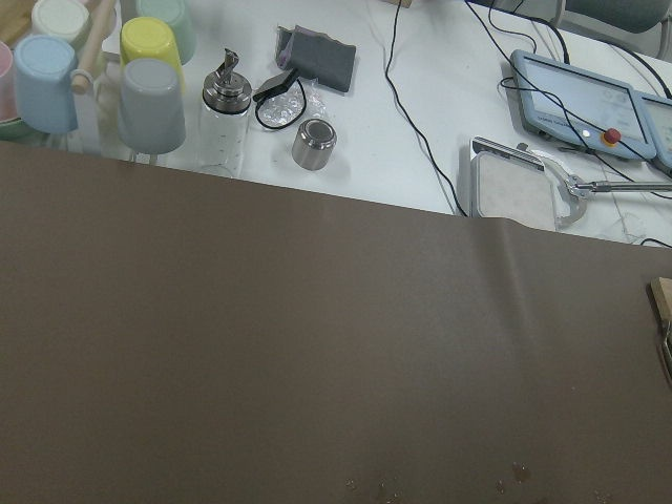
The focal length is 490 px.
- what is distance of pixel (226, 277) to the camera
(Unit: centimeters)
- Around 47.9 centimeters.
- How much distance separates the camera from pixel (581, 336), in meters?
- Looks like 0.578 meters.
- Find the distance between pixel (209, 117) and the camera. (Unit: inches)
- 20.7 inches.
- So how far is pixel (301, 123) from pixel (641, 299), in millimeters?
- Straight line: 511 millimeters.
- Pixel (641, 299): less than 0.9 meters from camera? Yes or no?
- Yes
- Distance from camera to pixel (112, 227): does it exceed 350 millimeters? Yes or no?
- Yes
